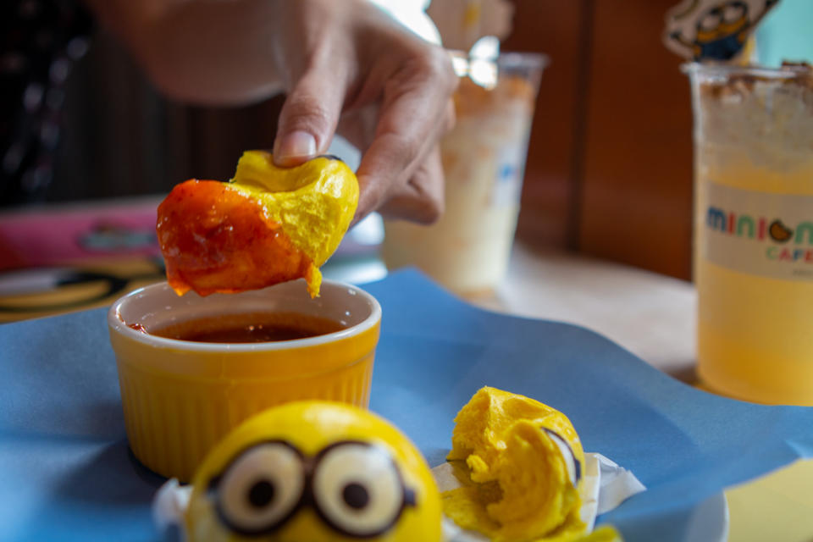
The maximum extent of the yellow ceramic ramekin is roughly 0.08 meters.
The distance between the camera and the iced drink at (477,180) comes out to 0.53 meters.
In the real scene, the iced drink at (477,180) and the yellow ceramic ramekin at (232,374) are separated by 0.23 meters, point to point.
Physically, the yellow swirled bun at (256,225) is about 0.06 meters in length.
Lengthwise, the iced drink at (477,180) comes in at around 0.12 meters.
